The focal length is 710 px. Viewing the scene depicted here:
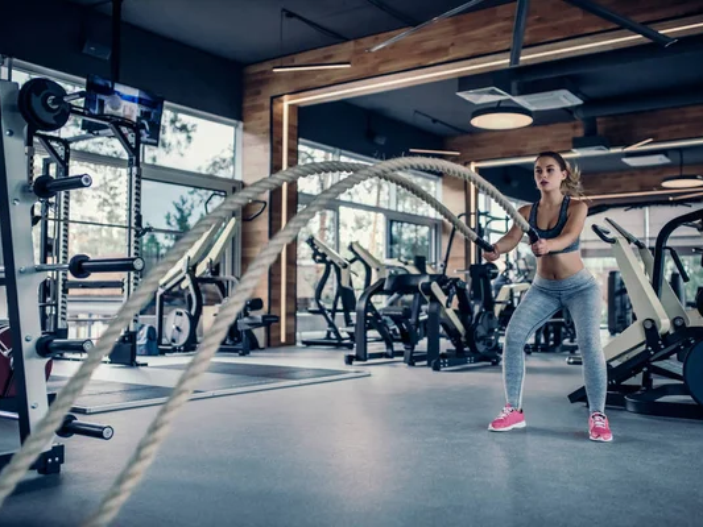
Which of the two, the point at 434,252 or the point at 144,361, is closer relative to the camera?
the point at 144,361

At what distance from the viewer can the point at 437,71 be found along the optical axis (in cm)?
791

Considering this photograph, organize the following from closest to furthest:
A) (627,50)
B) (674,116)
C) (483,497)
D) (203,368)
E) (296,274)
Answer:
(203,368)
(483,497)
(627,50)
(296,274)
(674,116)

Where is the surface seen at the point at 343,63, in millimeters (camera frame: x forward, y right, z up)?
(8270, -92, 2341)

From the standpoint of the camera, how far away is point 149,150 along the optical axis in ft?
27.1

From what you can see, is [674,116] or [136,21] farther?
[674,116]

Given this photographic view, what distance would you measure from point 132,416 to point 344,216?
7640mm

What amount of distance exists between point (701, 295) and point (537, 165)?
307 centimetres

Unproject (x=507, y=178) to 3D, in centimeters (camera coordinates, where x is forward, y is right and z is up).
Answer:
(1476, 327, 179)

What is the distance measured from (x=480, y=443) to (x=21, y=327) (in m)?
1.84

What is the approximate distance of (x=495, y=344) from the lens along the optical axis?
23.9 feet

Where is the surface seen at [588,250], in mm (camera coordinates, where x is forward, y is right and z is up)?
(16514, 5601, 295)

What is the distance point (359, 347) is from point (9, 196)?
15.3 ft

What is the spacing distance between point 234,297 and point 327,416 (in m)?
2.62

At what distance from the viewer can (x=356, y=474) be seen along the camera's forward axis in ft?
8.01

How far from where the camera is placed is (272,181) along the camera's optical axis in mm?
1363

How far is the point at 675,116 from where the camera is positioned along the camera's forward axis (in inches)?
433

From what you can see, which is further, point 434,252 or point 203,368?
point 434,252

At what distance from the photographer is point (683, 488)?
7.43ft

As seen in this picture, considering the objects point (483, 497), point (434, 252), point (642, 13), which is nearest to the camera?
point (483, 497)

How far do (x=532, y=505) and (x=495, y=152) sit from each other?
1086 cm

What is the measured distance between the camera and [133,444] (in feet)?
9.65

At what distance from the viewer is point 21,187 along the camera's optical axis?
240 centimetres
